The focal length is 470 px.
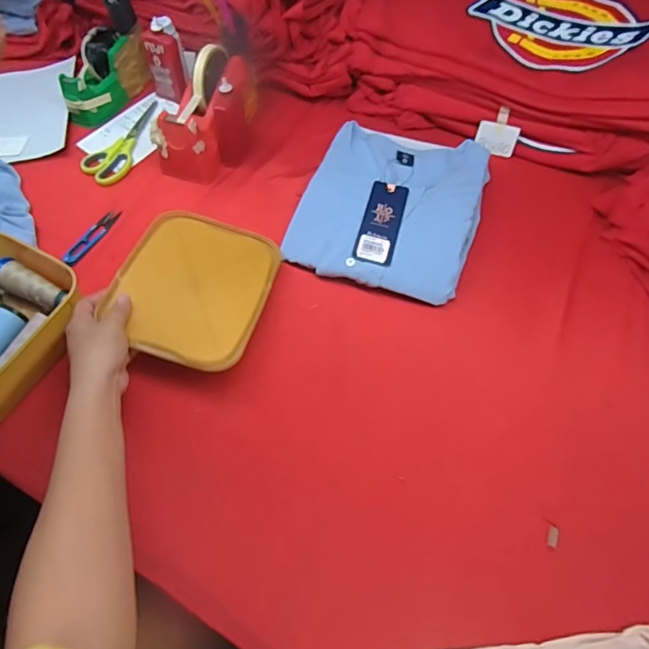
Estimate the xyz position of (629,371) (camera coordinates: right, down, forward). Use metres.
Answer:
(0.312, 0.049, 0.527)

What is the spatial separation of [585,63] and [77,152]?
2.397ft

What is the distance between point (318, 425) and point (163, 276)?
24.3 cm

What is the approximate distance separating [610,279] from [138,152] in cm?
65.5

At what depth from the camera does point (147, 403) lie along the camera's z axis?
1.555 ft

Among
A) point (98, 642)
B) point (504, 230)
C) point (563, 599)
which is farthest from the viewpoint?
point (504, 230)

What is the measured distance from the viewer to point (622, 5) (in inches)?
25.85

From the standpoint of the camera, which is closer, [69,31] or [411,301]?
[411,301]

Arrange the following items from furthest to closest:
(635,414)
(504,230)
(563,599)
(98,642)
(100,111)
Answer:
(100,111) > (504,230) > (635,414) > (563,599) > (98,642)

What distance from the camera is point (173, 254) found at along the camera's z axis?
0.541m

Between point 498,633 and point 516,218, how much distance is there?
1.548 feet

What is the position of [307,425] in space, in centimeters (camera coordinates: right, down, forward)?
(-2.3, 11.2, 53.0)

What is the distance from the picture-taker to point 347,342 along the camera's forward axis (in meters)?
0.563

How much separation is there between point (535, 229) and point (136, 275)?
50.1 centimetres

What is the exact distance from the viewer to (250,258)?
0.562 m

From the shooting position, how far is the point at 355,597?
44.9 cm

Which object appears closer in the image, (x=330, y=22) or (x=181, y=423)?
(x=181, y=423)

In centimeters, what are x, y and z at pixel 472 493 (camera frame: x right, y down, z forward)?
(14.6, 17.1, 49.8)

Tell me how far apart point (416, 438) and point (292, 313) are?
198mm

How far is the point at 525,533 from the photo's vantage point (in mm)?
476

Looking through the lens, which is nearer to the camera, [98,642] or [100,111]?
[98,642]

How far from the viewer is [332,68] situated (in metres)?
0.707

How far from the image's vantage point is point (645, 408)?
50.3 cm
